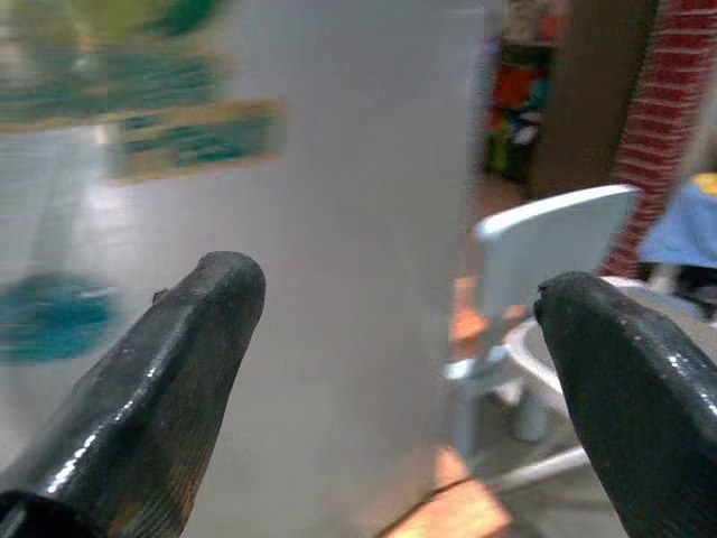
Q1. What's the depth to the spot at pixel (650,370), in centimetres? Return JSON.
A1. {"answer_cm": 6.8}

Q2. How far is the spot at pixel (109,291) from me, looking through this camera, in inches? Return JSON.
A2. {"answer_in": 12.3}

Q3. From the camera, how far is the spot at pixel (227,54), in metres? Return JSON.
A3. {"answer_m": 0.301}

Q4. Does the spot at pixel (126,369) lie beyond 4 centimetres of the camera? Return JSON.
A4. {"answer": true}

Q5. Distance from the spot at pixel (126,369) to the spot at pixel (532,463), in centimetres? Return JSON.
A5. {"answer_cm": 100.9}

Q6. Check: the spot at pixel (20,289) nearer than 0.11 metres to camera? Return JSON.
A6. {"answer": false}

